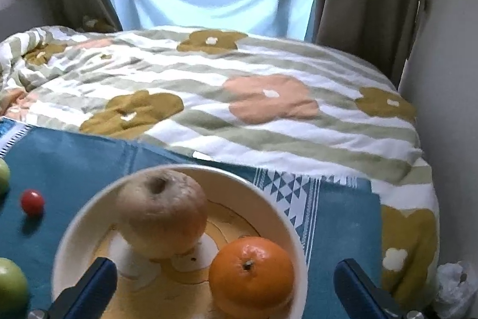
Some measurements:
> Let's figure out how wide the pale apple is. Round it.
approximately 7 centimeters
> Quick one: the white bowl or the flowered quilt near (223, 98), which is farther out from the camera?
the flowered quilt
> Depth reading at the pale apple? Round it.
approximately 17 centimeters
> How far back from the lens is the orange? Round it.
approximately 15 centimeters
